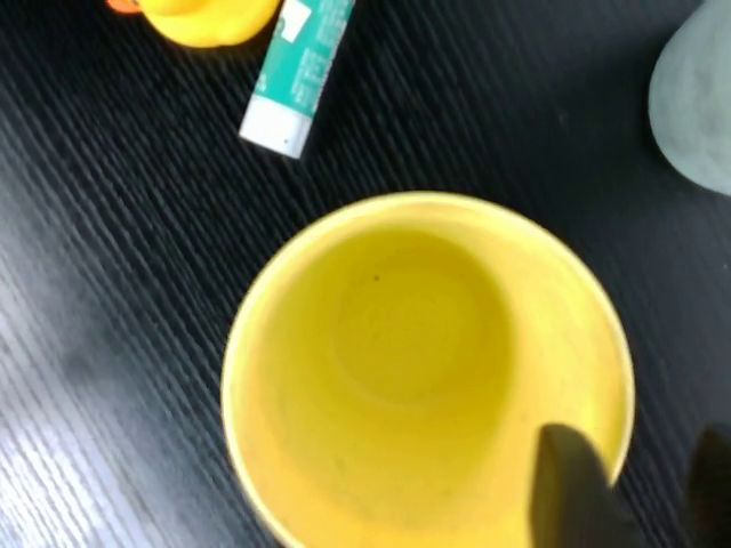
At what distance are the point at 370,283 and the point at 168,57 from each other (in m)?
0.101

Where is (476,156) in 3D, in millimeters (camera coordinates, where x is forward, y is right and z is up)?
(230, 40, 42)

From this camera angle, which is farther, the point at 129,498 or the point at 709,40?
the point at 129,498

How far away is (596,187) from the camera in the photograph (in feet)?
0.750

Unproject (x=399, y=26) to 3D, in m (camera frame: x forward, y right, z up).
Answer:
(0.226, 0.014, 0.083)

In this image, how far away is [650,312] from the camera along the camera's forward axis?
0.765 feet

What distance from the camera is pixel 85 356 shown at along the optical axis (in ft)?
0.809

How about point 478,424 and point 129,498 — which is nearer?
point 478,424

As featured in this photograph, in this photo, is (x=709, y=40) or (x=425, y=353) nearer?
(x=709, y=40)

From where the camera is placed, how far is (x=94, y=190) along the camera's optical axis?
0.783ft

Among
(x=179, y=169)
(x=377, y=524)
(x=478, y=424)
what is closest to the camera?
(x=377, y=524)

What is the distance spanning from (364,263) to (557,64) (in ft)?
0.293

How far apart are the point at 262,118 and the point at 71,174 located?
0.077 metres

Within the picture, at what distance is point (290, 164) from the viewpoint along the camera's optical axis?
233 mm

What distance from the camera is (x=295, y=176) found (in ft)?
0.766

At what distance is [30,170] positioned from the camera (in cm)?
23.9

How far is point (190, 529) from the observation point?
0.832ft

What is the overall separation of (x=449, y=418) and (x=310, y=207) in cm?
8.4

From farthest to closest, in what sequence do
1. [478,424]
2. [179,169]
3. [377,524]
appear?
[179,169], [478,424], [377,524]

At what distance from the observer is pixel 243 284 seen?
24.3 cm

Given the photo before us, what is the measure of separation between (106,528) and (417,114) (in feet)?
0.609

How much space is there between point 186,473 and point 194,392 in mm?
30

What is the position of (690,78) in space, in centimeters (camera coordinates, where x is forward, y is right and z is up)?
(18.8, 9.0, 5.5)
